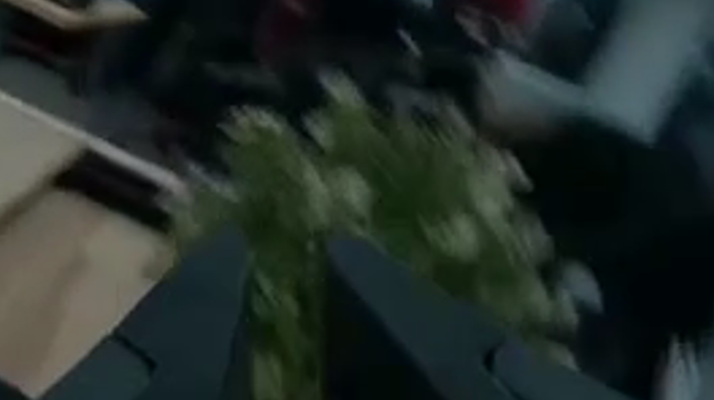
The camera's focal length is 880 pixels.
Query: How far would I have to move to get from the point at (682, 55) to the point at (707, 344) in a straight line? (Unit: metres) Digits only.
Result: 3.175
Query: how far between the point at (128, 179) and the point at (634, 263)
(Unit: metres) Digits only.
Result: 0.447
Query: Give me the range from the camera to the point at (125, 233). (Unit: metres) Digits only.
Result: 0.708
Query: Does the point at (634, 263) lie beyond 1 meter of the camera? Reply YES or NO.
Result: NO
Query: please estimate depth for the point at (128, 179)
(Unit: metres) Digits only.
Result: 0.782
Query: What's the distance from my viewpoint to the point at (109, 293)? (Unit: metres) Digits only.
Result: 0.600
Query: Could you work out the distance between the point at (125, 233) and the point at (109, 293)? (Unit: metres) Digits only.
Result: 0.116
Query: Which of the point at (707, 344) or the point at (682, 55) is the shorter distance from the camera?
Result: point at (707, 344)
